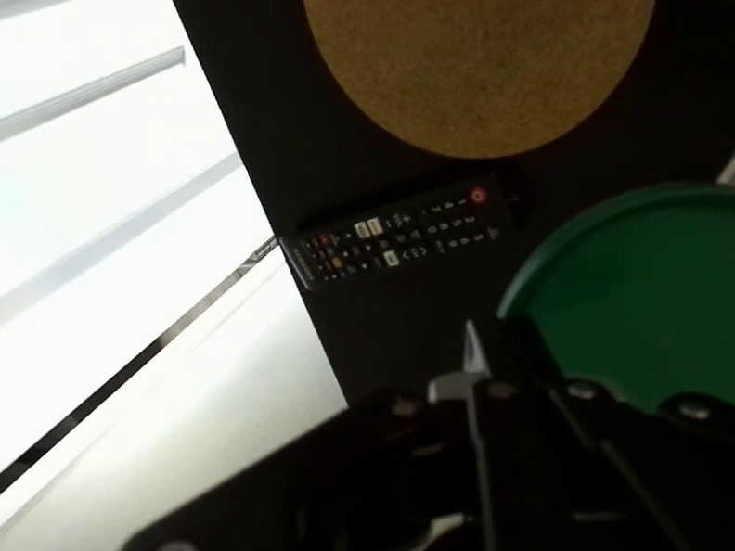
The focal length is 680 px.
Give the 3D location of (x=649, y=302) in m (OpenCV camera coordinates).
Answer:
(0.079, 0.008, 0.191)

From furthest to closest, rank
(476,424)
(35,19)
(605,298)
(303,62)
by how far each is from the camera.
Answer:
(35,19) → (303,62) → (605,298) → (476,424)

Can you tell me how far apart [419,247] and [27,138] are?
67.8 cm

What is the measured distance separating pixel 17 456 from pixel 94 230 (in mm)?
309

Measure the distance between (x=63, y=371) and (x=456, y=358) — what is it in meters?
0.57

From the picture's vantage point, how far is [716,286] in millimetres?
186

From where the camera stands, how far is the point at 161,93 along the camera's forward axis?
42.66 inches

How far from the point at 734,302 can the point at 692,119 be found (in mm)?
174

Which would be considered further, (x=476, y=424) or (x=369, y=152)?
(x=369, y=152)

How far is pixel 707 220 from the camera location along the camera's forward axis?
180mm

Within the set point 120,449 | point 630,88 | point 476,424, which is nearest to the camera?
point 476,424

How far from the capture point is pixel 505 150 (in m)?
0.38

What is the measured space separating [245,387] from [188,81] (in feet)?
1.86

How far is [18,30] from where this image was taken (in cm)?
91.8

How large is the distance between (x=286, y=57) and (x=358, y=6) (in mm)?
63

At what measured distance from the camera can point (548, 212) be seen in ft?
1.28

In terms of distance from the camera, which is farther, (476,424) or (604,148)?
(604,148)

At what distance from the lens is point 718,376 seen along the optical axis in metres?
0.19

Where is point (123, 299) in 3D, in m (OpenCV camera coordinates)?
(-0.331, 0.033, 0.931)

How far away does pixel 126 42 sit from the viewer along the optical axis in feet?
3.47

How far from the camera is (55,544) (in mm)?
680

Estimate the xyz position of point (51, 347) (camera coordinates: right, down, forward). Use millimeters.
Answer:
(-386, 88, 836)

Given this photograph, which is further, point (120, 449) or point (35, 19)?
point (35, 19)
